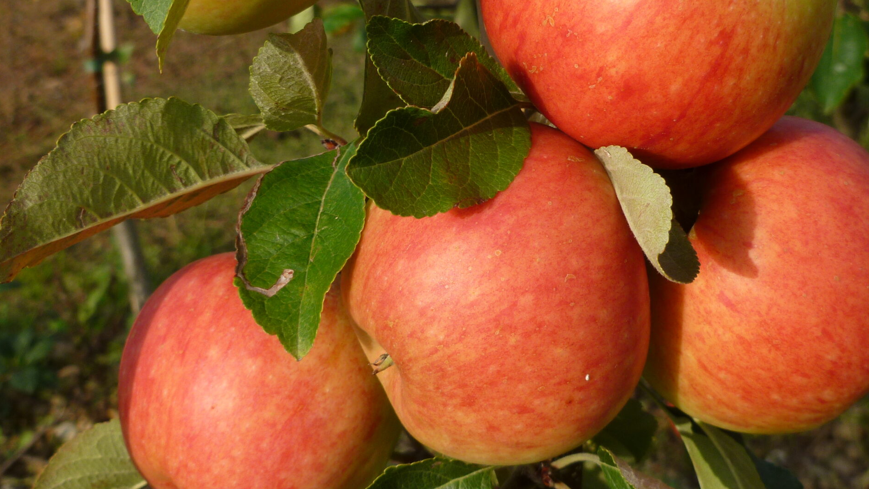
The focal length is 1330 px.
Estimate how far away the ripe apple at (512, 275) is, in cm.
31.4
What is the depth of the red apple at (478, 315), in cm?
31.4
